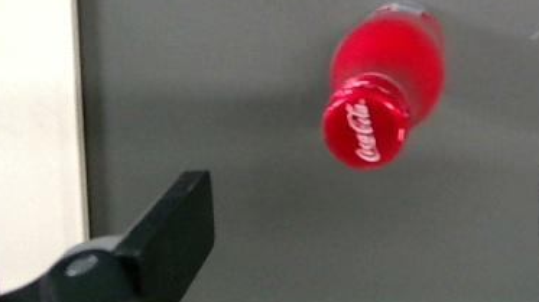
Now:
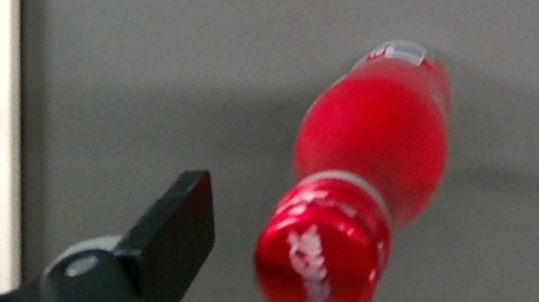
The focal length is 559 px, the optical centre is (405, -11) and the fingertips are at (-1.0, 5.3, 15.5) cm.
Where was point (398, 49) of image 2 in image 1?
[398, 4]
